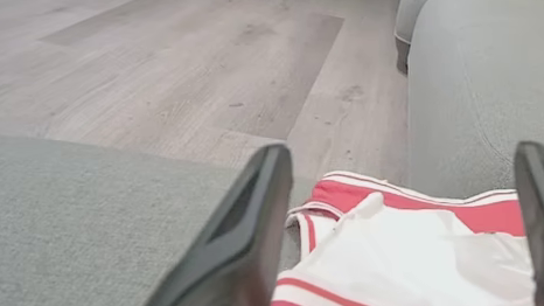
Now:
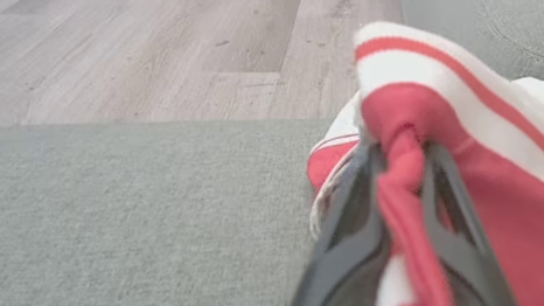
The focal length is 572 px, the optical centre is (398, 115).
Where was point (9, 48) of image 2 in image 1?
[40, 72]
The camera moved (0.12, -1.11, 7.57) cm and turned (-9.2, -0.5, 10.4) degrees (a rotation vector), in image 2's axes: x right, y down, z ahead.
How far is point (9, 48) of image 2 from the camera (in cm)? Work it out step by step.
Same point in image 1: (40, 72)
Lens distortion: too large to triangulate
Depth ≈ 120.4 cm
